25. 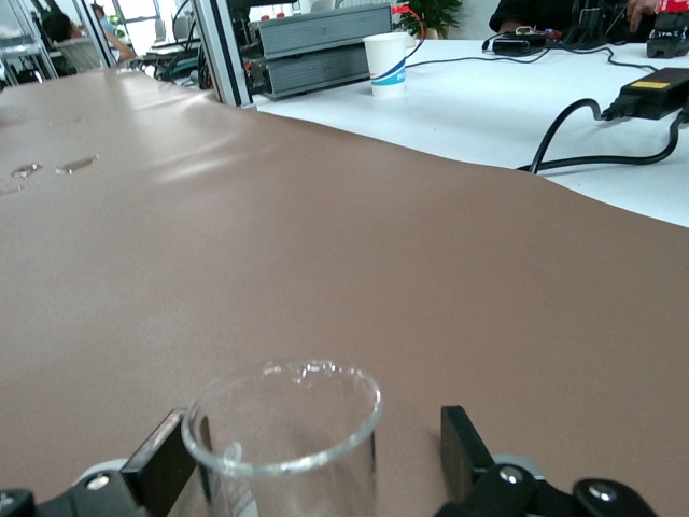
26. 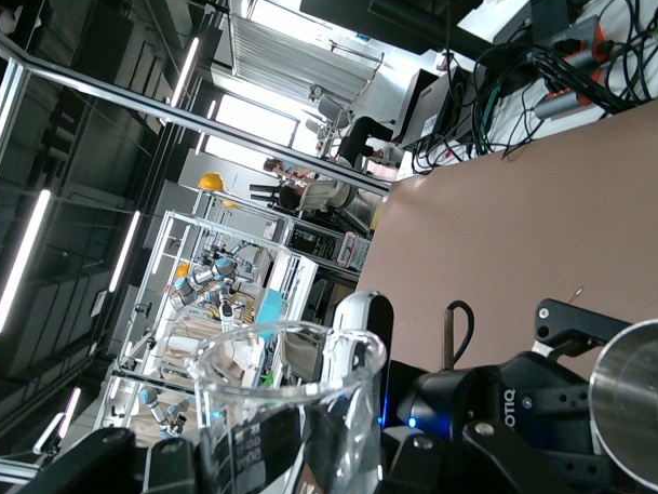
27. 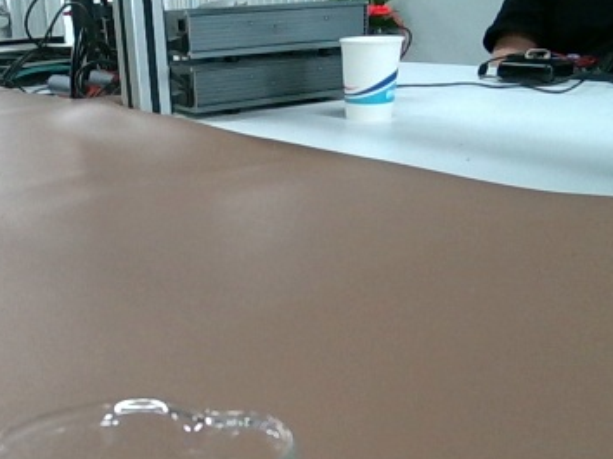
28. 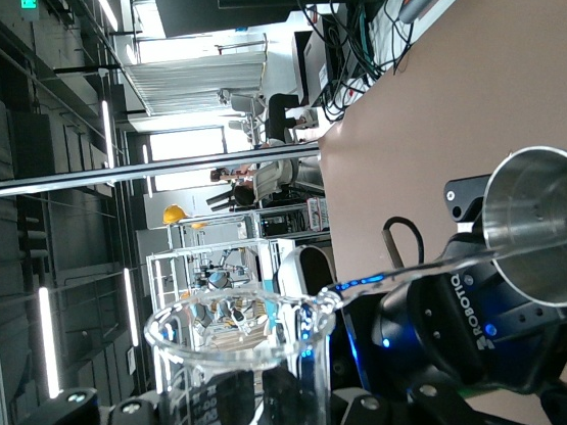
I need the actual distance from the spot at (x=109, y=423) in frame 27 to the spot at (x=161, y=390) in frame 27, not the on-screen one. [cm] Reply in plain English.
The Euclidean distance from the spot at (x=109, y=423) in frame 27 to the spot at (x=161, y=390) in frame 27 measures 8.2 cm.
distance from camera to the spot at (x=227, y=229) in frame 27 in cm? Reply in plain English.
The distance from the camera to the spot at (x=227, y=229) in frame 27 is 38.5 cm.
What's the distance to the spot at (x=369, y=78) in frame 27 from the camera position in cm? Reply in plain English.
The spot at (x=369, y=78) in frame 27 lies at roughly 74.6 cm from the camera.
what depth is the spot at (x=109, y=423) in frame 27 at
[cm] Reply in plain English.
The estimated depth of the spot at (x=109, y=423) in frame 27 from the camera is 14.3 cm.
